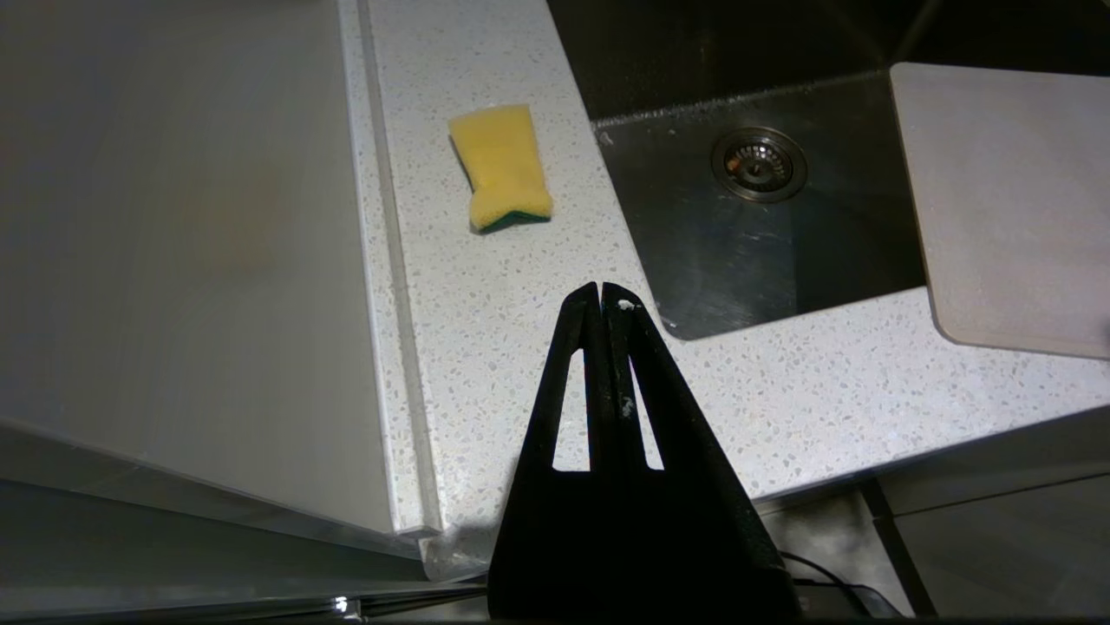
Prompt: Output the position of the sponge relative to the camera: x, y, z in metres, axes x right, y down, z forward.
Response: -0.043, -0.133, 0.399

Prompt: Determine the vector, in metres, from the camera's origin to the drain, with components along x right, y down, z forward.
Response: 0.258, -0.208, 0.704

